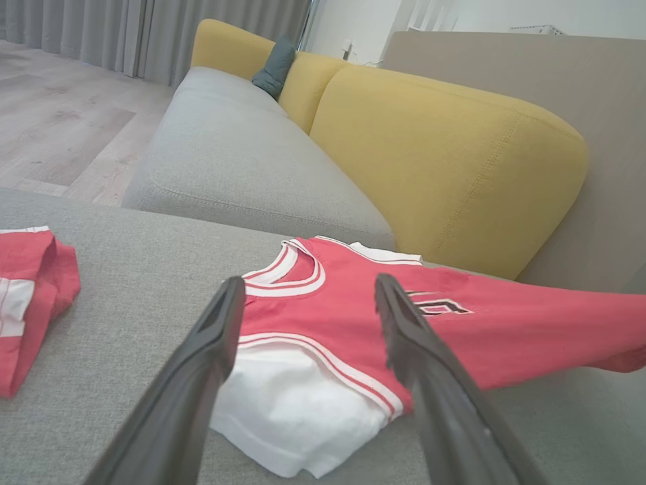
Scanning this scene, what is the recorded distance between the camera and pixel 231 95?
4.944ft

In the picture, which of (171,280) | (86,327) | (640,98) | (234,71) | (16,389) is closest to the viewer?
(16,389)

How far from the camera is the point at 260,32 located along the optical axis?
10.624 ft

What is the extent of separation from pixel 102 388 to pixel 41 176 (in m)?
1.224

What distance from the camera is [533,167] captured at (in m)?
0.663

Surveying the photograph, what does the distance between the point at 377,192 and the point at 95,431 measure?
2.836ft

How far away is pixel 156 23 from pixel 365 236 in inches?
134.10

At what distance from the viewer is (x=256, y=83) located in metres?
2.273

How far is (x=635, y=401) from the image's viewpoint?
0.395m

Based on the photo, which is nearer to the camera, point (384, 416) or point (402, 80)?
point (384, 416)

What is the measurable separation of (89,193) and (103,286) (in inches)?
40.57

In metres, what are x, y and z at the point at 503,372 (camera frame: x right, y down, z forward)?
(0.126, 0.091, 0.229)

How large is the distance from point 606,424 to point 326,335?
32.6cm

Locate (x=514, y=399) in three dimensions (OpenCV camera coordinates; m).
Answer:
(0.181, 0.148, 0.307)

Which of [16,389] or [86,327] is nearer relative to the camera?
[16,389]

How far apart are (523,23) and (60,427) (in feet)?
5.915

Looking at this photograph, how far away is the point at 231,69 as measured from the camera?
2.491m

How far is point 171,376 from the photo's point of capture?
6.6cm

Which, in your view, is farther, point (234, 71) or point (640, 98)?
point (234, 71)

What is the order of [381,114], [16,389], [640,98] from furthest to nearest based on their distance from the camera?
1. [381,114]
2. [640,98]
3. [16,389]

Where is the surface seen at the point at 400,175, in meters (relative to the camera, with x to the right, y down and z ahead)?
(0.199, -0.173, 0.870)

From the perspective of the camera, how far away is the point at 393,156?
913 mm

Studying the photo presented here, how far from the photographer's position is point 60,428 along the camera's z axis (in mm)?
160
